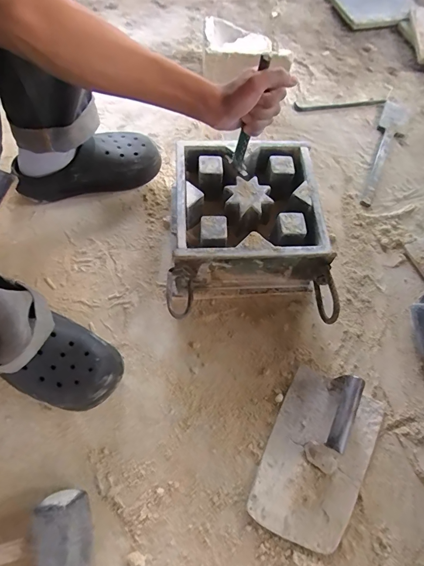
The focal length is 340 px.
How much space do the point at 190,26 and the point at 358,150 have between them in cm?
58.7

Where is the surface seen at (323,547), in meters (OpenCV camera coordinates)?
(0.146, 0.348, 0.446)

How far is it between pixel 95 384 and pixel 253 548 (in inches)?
12.07

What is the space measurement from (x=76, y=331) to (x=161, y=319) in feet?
0.451

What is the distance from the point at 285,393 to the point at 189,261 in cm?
25.5

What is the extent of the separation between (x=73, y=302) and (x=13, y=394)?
0.539 feet

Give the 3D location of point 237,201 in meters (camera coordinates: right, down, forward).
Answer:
(0.040, -0.128, 0.531)

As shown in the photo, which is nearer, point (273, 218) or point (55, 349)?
point (55, 349)

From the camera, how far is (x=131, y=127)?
2.497ft

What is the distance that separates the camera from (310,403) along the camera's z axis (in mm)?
523

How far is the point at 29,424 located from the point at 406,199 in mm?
820

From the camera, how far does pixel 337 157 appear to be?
2.475 ft

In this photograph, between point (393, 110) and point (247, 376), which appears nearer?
point (247, 376)

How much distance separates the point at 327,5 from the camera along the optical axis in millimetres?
1005

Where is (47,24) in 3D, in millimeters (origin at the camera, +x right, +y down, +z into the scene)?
(-176, -277, 362)

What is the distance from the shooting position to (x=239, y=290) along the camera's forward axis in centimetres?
59.0

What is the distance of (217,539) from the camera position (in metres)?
0.462

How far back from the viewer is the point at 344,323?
1.930 feet

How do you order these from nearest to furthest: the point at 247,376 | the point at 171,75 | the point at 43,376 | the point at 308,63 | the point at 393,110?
the point at 171,75
the point at 43,376
the point at 247,376
the point at 393,110
the point at 308,63

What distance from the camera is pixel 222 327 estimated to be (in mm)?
578

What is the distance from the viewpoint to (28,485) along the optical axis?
484 mm

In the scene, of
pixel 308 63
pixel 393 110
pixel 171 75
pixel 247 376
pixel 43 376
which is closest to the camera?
pixel 171 75

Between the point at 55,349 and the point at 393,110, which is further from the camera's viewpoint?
the point at 393,110
